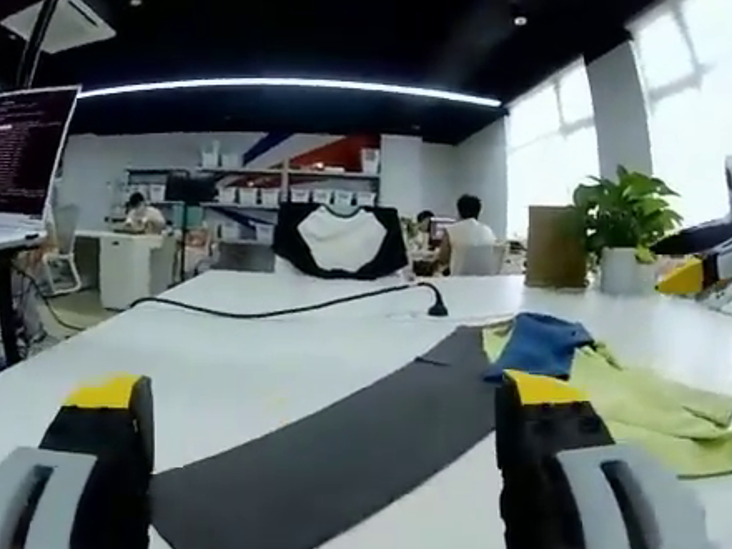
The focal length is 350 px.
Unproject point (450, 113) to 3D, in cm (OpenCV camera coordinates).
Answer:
(131.2, -234.5, 474.2)

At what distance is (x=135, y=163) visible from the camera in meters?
4.69

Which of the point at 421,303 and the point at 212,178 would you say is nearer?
the point at 421,303

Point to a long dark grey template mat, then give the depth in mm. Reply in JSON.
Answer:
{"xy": [335, 453], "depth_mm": 210}

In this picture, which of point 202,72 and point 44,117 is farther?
point 202,72

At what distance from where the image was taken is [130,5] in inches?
65.25

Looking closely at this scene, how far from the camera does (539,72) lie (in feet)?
10.08

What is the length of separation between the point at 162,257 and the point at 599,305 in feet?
12.78

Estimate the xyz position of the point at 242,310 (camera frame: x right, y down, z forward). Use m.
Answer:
(-0.215, 0.067, 0.585)

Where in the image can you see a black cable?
(281, 311)

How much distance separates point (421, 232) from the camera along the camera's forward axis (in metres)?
3.72

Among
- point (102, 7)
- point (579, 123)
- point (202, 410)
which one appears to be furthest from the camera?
point (579, 123)

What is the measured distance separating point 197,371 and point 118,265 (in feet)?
10.50

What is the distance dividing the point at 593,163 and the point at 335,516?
3.49m

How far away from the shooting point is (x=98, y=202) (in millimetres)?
4587

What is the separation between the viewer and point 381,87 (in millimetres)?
3602

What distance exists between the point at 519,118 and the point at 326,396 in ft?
14.86

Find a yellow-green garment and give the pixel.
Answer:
[649,403]

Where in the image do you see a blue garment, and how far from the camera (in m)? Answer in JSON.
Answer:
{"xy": [541, 340], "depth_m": 0.411}

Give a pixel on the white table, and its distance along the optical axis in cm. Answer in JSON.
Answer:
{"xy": [283, 353], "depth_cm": 40.0}

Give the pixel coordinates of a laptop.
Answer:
(0, 153)

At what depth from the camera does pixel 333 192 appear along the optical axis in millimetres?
5122

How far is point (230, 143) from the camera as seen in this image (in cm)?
496.4
